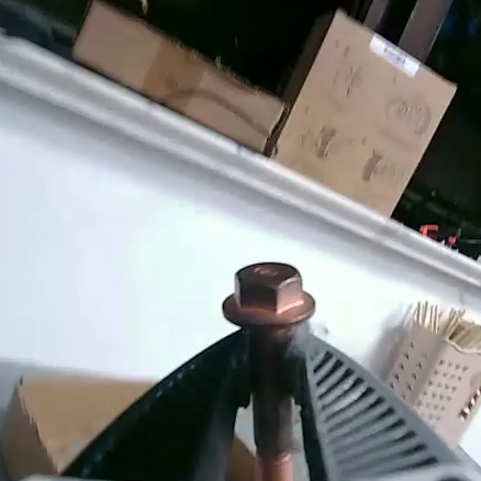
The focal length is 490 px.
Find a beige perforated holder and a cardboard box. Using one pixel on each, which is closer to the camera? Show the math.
Beige perforated holder: at (444, 379), depth ≈ 66.7 cm
Cardboard box: at (368, 109), depth ≈ 59.4 cm
Depths: 59.4 < 66.7
Closer to the camera: cardboard box
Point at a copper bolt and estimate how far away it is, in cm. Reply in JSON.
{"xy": [268, 304], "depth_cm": 11.7}
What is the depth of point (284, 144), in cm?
57.4
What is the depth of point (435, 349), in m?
0.654
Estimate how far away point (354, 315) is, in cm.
64.4
